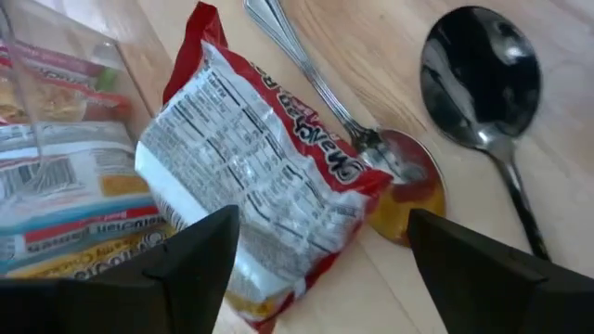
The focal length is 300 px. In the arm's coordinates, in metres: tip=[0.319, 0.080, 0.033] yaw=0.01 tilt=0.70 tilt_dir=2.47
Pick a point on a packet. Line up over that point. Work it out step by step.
Packet: at (319, 269)
Where the gripper would land: (341, 217)
Gap right in the picture ≈ -0.014 m
Gap up in the picture ≈ -0.024 m
Picture right, in the arm's axes = (cos(yaw), sin(yaw)) = (cos(0.01), sin(0.01)) = (1.000, 0.010)
Picture up, in the arm's axes = (-sin(yaw), cos(yaw)) = (-0.010, 1.000)
Move = gap right * picture right + gap up * picture up = -0.014 * (1.000, 0.010) + (-0.024) * (-0.010, 1.000) = (-0.014, -0.024) m
New position = tip + move = (0.319, 0.080) + (-0.014, -0.024) = (0.305, 0.056) m
Length of the move = sqrt((-0.014)^2 + (-0.024)^2) = 0.028 m
Lined up to begin with (within 0.02 m)? 0.028 >= 0.02, so no
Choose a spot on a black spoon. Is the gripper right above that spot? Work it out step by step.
Black spoon: at (478, 64)
Where the gripper would land: (341, 217)
Gap right in the picture ≈ 0.049 m
Gap up in the picture ≈ 0.058 m
Picture right, in the arm's axes = (cos(yaw), sin(yaw)) = (cos(0.01), sin(0.01)) = (1.000, 0.010)
Picture up, in the arm's axes = (-sin(yaw), cos(yaw)) = (-0.010, 1.000)
Move = gap right * picture right + gap up * picture up = 0.049 * (1.000, 0.010) + 0.058 * (-0.010, 1.000) = (0.048, 0.058) m
New position = tip + move = (0.319, 0.080) + (0.048, 0.058) = (0.367, 0.138) m
Length of the move = sqrt(0.048^2 + 0.058^2) = 0.075 m
Lined up (within 0.02 m)? 0.075 >= 0.02, so no
